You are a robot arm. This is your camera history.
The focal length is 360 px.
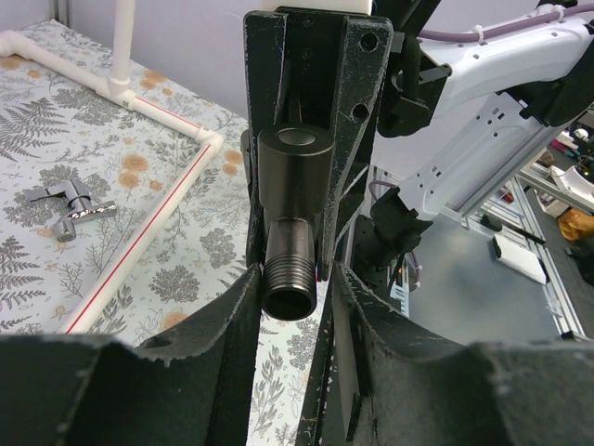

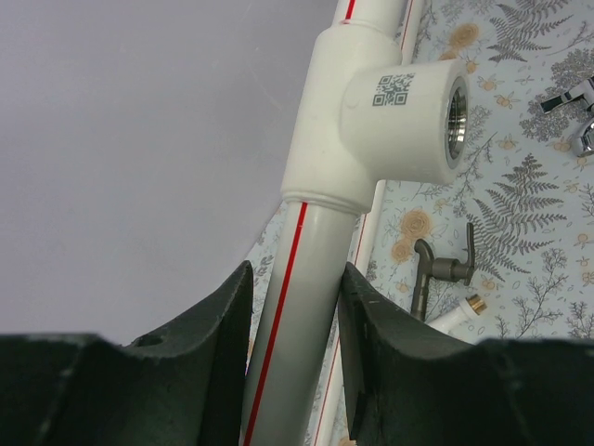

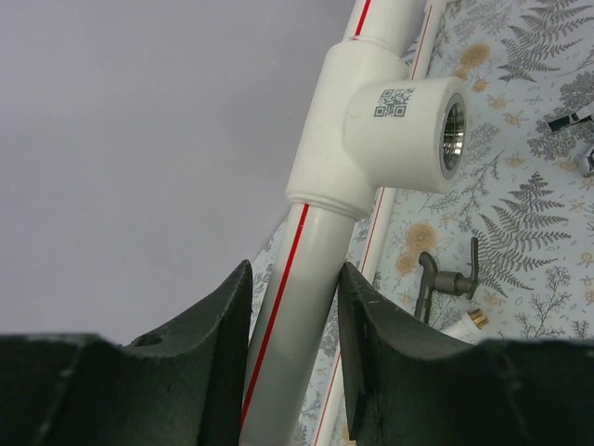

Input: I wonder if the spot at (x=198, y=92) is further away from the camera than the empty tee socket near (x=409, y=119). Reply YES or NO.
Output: YES
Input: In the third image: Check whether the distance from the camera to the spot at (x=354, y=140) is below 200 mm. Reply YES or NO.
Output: YES
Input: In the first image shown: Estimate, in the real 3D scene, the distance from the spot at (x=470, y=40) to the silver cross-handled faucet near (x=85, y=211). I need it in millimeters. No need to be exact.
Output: 484 mm
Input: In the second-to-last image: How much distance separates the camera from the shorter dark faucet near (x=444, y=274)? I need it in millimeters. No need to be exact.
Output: 444 mm
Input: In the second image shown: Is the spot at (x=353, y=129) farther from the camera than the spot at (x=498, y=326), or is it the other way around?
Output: the spot at (x=498, y=326)
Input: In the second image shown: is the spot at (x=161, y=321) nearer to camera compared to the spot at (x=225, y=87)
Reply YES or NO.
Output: NO
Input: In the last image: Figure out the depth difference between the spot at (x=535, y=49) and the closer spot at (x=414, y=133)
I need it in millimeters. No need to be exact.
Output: 378 mm
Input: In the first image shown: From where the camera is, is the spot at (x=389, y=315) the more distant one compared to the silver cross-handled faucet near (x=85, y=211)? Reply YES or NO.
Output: NO
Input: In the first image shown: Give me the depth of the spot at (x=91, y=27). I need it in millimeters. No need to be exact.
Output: 787 mm
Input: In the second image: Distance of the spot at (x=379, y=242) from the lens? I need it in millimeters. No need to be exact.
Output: 535 mm
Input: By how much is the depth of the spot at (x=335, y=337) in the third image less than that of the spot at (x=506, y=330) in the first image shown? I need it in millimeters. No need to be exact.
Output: 138 mm
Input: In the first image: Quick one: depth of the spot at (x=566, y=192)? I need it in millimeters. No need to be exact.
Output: 1263 mm
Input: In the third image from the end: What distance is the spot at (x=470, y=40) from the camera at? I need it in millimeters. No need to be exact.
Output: 333 mm
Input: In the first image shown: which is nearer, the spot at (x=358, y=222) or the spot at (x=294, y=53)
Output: the spot at (x=294, y=53)
